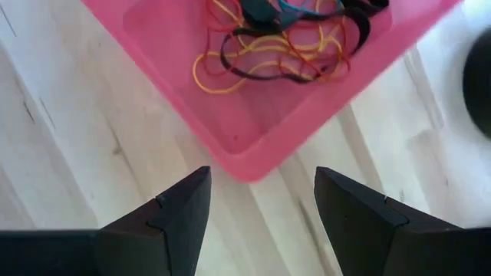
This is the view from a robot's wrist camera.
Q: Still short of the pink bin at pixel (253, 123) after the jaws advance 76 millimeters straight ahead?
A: Yes.
